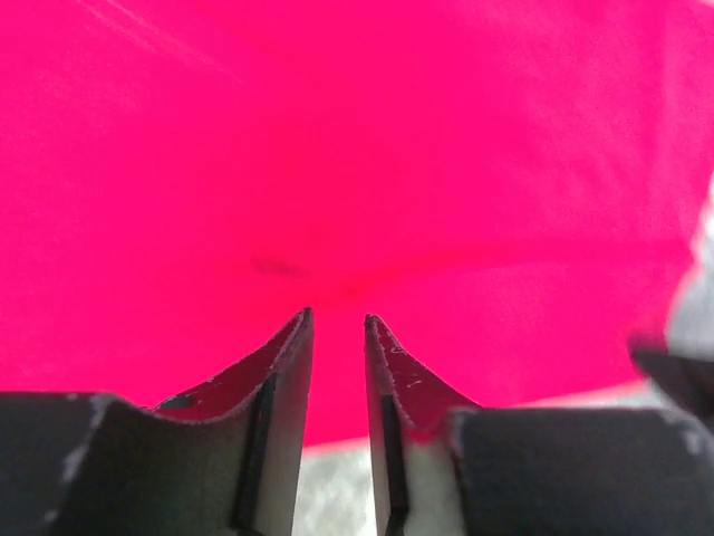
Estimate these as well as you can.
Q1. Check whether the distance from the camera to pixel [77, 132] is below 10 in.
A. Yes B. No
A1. A

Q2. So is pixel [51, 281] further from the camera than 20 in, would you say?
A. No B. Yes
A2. A

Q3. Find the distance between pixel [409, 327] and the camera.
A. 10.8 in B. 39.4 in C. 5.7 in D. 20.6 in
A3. A

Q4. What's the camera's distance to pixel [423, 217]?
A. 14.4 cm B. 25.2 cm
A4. B

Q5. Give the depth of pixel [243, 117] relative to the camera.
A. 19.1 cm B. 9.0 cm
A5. A

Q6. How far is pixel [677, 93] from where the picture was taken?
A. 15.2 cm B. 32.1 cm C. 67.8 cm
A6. B

